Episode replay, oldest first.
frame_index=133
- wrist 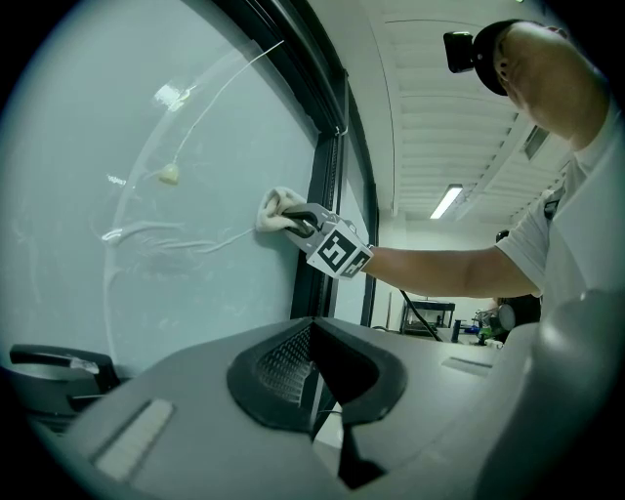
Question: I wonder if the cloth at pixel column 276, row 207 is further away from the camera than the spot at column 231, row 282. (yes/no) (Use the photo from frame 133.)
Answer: yes

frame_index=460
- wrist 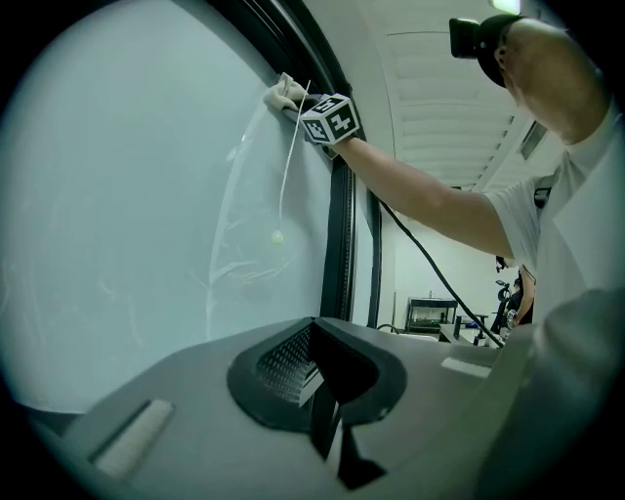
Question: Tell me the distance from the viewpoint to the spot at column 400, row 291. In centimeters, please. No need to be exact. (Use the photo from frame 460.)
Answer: 256

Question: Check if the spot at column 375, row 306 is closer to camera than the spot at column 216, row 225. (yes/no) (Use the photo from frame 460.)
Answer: no

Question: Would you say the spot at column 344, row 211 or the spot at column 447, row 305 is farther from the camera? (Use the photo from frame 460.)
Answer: spot at column 447, row 305

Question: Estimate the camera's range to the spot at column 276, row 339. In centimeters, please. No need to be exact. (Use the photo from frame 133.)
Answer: 7

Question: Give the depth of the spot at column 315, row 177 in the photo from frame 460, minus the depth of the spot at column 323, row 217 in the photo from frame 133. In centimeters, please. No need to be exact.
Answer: 21

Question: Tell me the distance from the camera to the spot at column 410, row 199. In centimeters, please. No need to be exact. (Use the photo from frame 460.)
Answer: 28

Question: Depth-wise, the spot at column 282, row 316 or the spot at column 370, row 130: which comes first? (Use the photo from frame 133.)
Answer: spot at column 282, row 316

